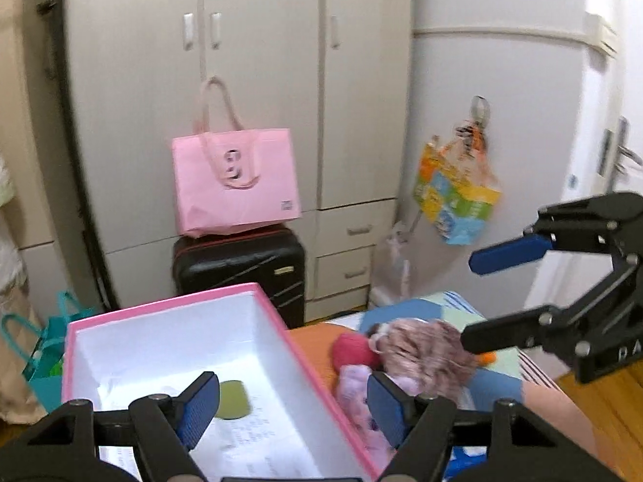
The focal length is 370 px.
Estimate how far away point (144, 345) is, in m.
0.364
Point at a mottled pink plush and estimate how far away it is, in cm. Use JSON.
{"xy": [422, 344], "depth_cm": 35.0}
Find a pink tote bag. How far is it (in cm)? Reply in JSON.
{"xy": [237, 183], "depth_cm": 88.9}
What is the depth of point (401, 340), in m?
0.356
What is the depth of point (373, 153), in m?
1.135
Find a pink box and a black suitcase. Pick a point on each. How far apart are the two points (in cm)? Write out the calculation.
Pink box: pixel (168, 305), depth: about 35.3 cm
Black suitcase: pixel (239, 271), depth: about 91.1 cm
Difference in the image plane: about 7.0 cm
Depth difference = 91.1 - 35.3 = 55.8 cm
Distance = sqrt(difference in the image plane^2 + depth difference^2) = sqrt(7.0^2 + 55.8^2) = 56.2 cm
